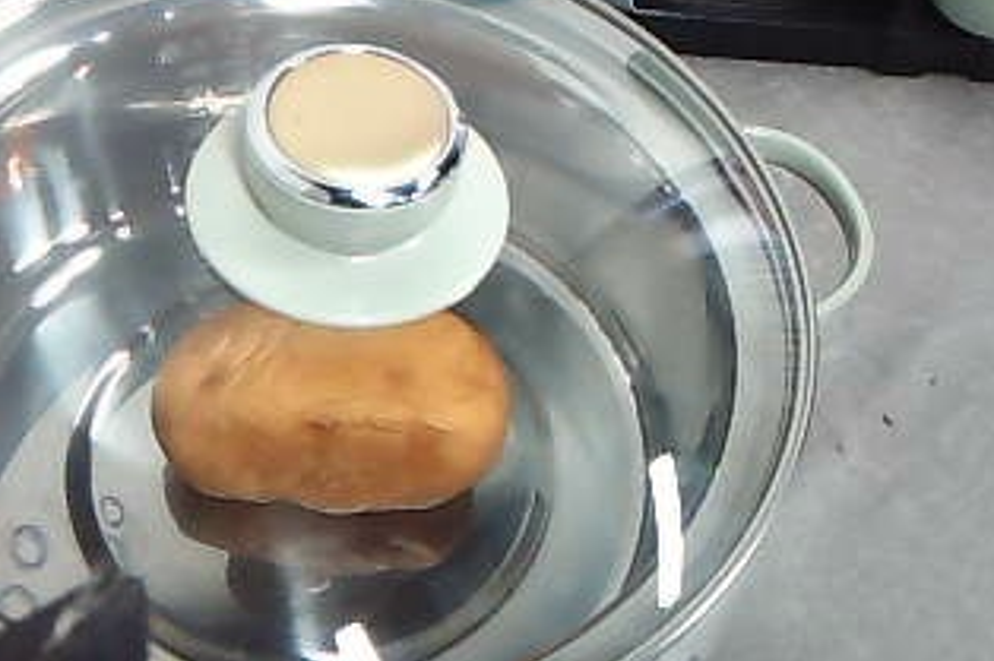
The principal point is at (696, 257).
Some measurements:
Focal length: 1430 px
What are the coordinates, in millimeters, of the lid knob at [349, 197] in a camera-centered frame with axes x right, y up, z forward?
(-72, 12, 298)
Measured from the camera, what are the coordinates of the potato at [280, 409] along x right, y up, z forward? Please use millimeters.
(-108, -40, 372)
